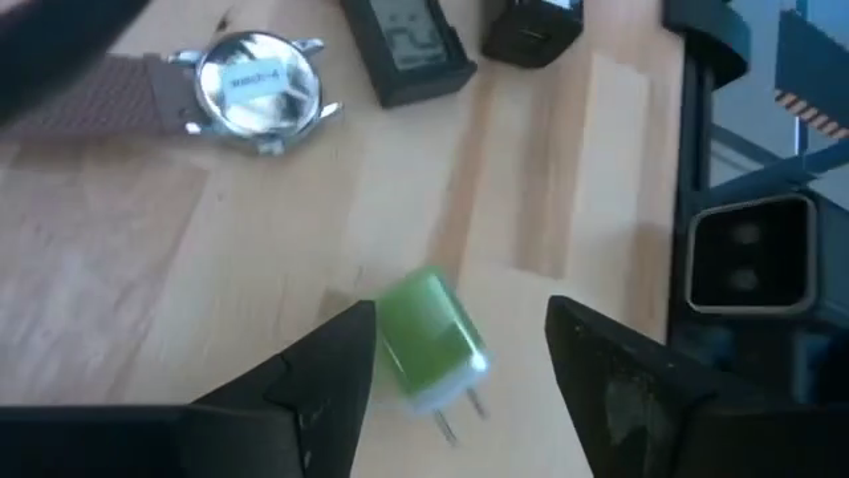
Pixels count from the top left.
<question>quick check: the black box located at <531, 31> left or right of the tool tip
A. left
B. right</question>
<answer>B. right</answer>
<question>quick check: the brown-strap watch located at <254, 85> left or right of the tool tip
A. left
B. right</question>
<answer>A. left</answer>
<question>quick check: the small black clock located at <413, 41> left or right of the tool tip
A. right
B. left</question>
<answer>B. left</answer>
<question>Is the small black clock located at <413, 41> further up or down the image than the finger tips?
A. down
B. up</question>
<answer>B. up</answer>
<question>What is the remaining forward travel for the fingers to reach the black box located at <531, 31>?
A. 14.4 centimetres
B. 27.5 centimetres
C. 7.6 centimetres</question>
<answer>C. 7.6 centimetres</answer>
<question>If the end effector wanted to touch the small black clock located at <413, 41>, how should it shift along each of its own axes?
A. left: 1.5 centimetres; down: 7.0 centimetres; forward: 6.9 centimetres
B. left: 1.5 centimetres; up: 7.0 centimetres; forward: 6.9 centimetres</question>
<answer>B. left: 1.5 centimetres; up: 7.0 centimetres; forward: 6.9 centimetres</answer>
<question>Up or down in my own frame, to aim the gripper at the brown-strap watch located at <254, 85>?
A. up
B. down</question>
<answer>A. up</answer>
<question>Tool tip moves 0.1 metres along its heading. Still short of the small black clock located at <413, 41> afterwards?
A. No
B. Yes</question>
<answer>A. No</answer>
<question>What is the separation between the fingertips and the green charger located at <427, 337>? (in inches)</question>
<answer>0.5 inches</answer>
